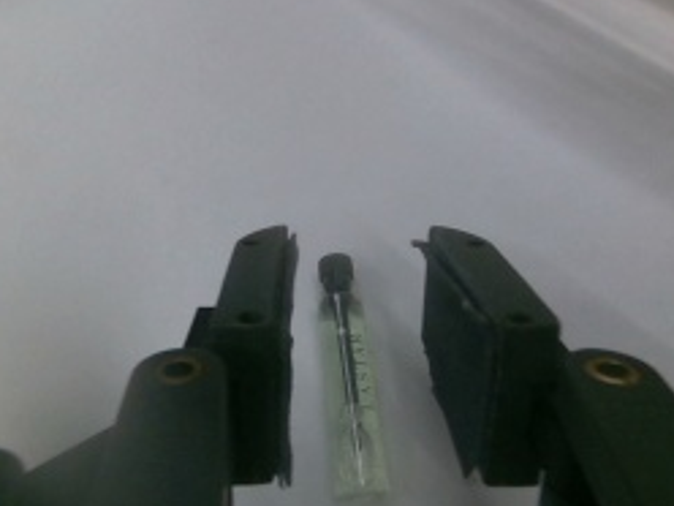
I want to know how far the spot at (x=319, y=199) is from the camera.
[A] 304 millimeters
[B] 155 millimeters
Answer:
B
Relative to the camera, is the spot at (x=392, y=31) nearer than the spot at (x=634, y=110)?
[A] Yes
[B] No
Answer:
B
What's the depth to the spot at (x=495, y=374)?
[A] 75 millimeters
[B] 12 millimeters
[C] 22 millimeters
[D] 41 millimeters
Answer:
A
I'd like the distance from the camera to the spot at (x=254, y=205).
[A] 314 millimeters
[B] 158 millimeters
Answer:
B
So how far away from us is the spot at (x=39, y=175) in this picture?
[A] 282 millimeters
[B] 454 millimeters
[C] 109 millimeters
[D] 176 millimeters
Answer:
D
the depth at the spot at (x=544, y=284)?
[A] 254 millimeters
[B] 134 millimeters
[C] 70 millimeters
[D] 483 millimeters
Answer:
B
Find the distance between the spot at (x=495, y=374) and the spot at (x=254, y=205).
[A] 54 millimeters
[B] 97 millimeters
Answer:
B
